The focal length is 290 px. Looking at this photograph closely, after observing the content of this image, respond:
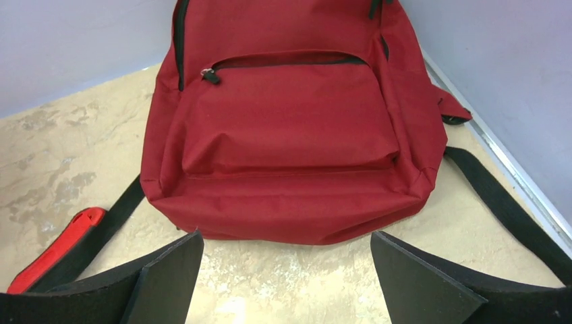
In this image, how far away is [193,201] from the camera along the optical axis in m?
0.282

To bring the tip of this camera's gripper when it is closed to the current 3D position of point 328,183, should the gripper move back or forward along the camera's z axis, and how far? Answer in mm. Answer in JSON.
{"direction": "forward", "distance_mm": 149}

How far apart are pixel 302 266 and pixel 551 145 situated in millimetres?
316

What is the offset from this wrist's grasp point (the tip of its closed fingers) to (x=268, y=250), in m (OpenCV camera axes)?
(-0.025, 0.063, 0.195)

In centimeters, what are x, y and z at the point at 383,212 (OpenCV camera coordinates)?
(8.7, 4.4, 27.5)

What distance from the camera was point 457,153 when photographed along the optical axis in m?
0.351

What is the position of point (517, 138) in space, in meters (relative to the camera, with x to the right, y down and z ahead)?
(0.289, -0.034, 0.368)

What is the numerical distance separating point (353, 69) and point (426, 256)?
0.302 metres

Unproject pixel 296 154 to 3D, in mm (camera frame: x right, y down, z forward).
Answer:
(5, -12, 299)

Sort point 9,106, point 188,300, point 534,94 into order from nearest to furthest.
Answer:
1. point 188,300
2. point 534,94
3. point 9,106

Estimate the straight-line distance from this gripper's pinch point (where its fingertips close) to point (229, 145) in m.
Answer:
0.177

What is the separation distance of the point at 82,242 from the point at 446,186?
0.447 m

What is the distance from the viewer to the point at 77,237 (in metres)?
0.356

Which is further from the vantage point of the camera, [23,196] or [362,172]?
[23,196]

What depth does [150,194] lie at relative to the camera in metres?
0.283

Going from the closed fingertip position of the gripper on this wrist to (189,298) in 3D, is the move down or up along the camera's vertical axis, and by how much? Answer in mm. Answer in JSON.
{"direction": "down", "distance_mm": 21}

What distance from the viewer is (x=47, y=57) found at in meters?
0.454

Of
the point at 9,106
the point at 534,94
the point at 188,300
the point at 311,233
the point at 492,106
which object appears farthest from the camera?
the point at 9,106

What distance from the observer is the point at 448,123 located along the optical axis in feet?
1.260

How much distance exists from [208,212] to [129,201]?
173mm

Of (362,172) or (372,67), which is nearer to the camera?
(362,172)

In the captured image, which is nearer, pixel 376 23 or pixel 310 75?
pixel 310 75

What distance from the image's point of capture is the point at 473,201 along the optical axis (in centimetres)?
33.5

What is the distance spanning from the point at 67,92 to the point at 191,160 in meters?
0.368

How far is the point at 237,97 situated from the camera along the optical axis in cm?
33.6

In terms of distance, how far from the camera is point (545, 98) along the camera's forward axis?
1.056ft

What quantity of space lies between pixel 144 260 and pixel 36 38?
517 millimetres
